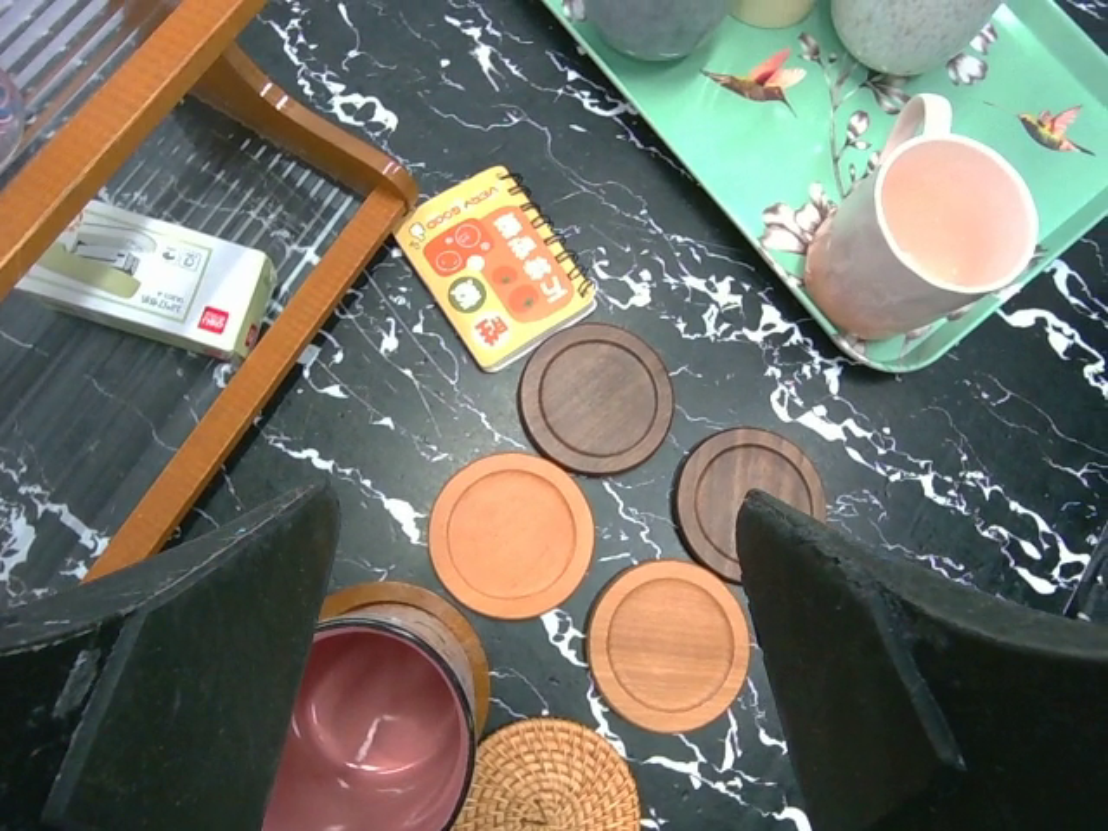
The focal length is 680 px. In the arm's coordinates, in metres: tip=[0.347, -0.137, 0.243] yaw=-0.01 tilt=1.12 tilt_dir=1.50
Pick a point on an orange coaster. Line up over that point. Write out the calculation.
Orange coaster: pixel (513, 532)
Spot straight below the gripper: (486, 556)
Offset right in the picture ≈ 0.014 m
Offset up in the picture ≈ 0.013 m
Picture right, in the arm's axes = (cos(yaw), sin(yaw)) = (cos(-0.01), sin(-0.01)) = (1.000, -0.010)
Picture up, in the arm's axes = (-sin(yaw), cos(yaw)) = (0.010, 1.000)
Move = offset right × picture right + offset up × picture up = 0.014 × (1.000, -0.010) + 0.013 × (0.010, 1.000) = (0.014, 0.013) m
New position = tip + move = (0.347, -0.137) + (0.014, 0.013) = (0.361, -0.124) m
Distance to move = √(0.014² + 0.013²) = 0.019 m
Lined up already (within 0.02 m)? 0.019 < 0.02, so yes
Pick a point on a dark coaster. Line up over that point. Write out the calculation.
Dark coaster: pixel (733, 463)
Spot straight below the gripper: (486, 556)
Offset right in the picture ≈ 0.139 m
Offset up in the picture ≈ 0.053 m
Picture right, in the arm's axes = (cos(yaw), sin(yaw)) = (cos(-0.01), sin(-0.01)) = (1.000, -0.010)
Picture up, in the arm's axes = (-sin(yaw), cos(yaw)) = (0.010, 1.000)
Move = offset right × picture right + offset up × picture up = 0.139 × (1.000, -0.010) + 0.053 × (0.010, 1.000) = (0.140, 0.052) m
New position = tip + move = (0.347, -0.137) + (0.140, 0.052) = (0.487, -0.085) m
Distance to move = √(0.140² + 0.052²) = 0.149 m
Lined up already (within 0.02 m)? 0.149 ≥ 0.02, so no
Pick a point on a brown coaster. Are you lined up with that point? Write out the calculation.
Brown coaster: pixel (594, 385)
Spot straight below the gripper: (486, 556)
Offset right in the picture ≈ 0.059 m
Offset up in the picture ≈ 0.097 m
Picture right, in the arm's axes = (cos(yaw), sin(yaw)) = (cos(-0.01), sin(-0.01)) = (1.000, -0.010)
Picture up, in the arm's axes = (-sin(yaw), cos(yaw)) = (0.010, 1.000)
Move = offset right × picture right + offset up × picture up = 0.059 × (1.000, -0.010) + 0.097 × (0.010, 1.000) = (0.060, 0.096) m
New position = tip + move = (0.347, -0.137) + (0.060, 0.096) = (0.407, -0.041) m
Distance to move = √(0.060² + 0.096²) = 0.113 m
Lined up (within 0.02 m)? 0.113 ≥ 0.02, so no
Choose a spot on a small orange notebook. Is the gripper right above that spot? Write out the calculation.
Small orange notebook: pixel (487, 251)
Spot straight below the gripper: (486, 556)
Offset right in the picture ≈ -0.005 m
Offset up in the picture ≈ 0.173 m
Picture right, in the arm's axes = (cos(yaw), sin(yaw)) = (cos(-0.01), sin(-0.01)) = (1.000, -0.010)
Picture up, in the arm's axes = (-sin(yaw), cos(yaw)) = (0.010, 1.000)
Move = offset right × picture right + offset up × picture up = -0.005 × (1.000, -0.010) + 0.173 × (0.010, 1.000) = (-0.003, 0.173) m
New position = tip + move = (0.347, -0.137) + (-0.003, 0.173) = (0.344, 0.036) m
Distance to move = √((-0.003)² + 0.173²) = 0.173 m
Lined up (within 0.02 m)? 0.173 ≥ 0.02, so no
